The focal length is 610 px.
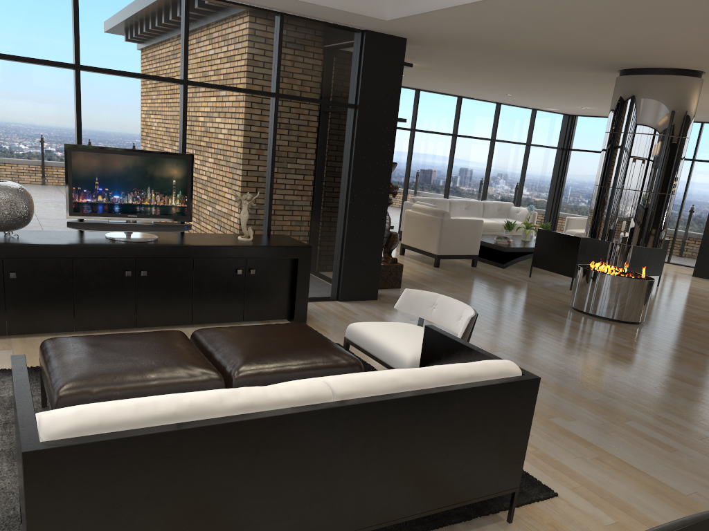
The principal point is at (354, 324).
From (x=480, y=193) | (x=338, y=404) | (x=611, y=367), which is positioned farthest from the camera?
(x=480, y=193)

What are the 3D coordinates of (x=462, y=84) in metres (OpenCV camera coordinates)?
(1.69, -3.75, 9.54)

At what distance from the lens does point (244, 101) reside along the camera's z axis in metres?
5.64

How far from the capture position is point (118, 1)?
4.91 metres

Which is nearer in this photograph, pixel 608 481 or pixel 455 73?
pixel 608 481

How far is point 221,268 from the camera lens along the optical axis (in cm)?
526

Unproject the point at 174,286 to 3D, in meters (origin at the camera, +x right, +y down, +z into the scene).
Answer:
(-1.51, -0.31, 5.10)

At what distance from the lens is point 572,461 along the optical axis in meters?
3.60

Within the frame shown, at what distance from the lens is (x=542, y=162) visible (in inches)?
514

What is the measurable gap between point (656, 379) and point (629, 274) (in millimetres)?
2185

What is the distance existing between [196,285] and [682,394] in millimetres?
4087

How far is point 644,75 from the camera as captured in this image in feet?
21.1

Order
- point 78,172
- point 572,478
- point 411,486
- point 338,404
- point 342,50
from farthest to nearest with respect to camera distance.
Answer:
point 342,50, point 78,172, point 572,478, point 411,486, point 338,404

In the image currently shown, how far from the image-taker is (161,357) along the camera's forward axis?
3222 millimetres

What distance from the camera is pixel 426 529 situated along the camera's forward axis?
279 cm

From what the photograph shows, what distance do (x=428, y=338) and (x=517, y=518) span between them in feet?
3.34

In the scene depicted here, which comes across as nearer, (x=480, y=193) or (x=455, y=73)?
(x=455, y=73)

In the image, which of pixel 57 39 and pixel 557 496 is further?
pixel 57 39

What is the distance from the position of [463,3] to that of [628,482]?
3.54m

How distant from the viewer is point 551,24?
193 inches

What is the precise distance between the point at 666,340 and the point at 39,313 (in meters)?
6.00

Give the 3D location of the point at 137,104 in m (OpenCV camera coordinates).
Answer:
(-1.85, -1.87, 5.20)

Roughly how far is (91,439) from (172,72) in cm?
435
